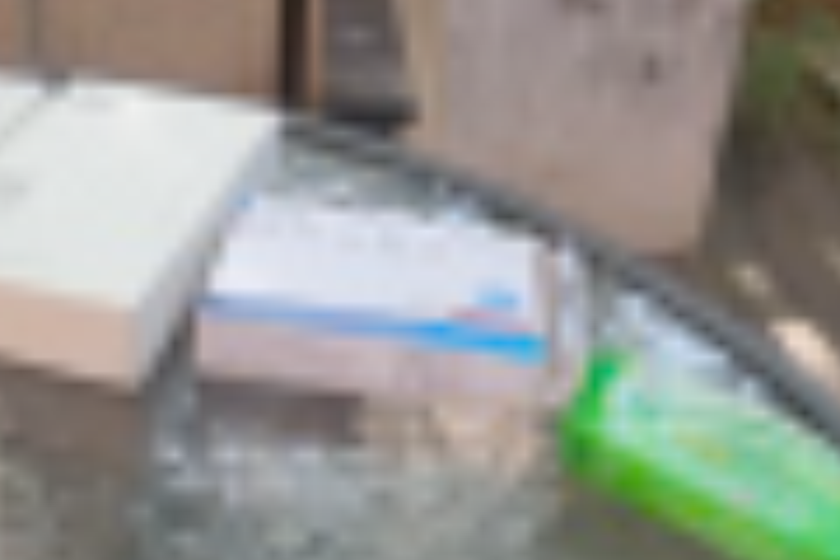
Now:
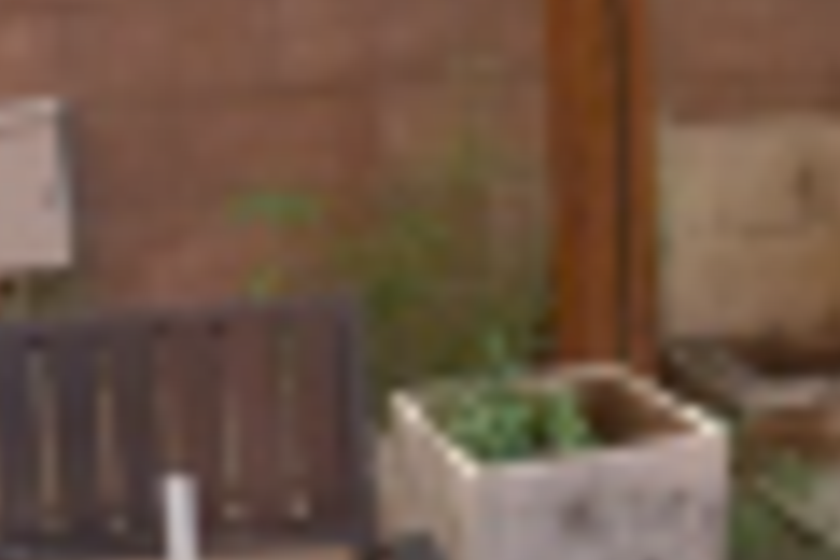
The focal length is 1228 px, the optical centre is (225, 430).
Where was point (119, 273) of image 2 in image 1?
out of view
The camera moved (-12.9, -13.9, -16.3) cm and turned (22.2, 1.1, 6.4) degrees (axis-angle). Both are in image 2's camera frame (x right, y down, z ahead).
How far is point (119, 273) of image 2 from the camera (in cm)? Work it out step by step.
Same point in image 1: out of view, so can't triangulate
Depth: about 342.2 cm
